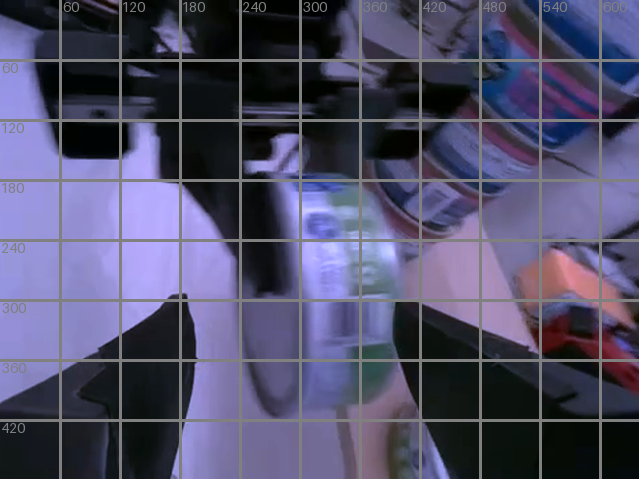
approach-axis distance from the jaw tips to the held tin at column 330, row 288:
0.4 inches.
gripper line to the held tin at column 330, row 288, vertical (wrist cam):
0.1 inches up.
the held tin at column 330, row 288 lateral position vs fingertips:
0.3 inches to the right.
